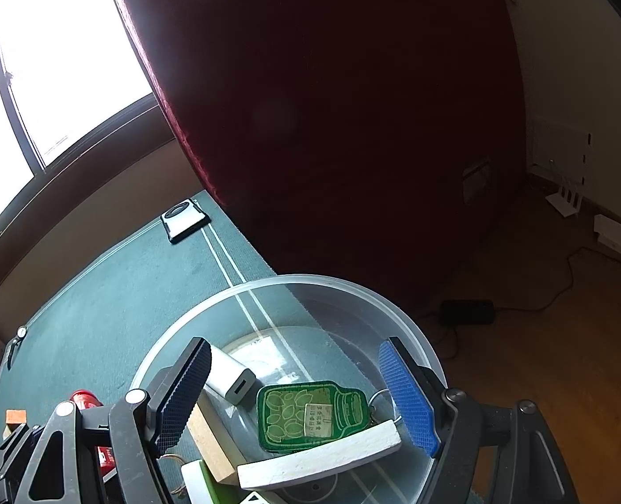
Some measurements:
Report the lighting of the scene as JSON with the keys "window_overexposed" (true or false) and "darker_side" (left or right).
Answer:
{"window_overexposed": true, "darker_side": "right"}
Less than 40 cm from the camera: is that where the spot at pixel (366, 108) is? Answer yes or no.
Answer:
no
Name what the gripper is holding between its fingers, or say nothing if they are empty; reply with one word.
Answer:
Nothing
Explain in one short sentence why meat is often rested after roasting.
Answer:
Resting lets the juices settle so that less is lost when the meat is sliced.
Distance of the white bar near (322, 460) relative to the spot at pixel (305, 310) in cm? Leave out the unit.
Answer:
13.3
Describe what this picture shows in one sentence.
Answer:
An open two-fingered gripper is positioned over a clear round container of assorted small items on a green-blue table, with a window and a dark red panel behind it.
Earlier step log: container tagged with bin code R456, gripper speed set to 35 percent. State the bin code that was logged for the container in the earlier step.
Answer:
Bin code R456
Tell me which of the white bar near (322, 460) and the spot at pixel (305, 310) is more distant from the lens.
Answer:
spot at pixel (305, 310)
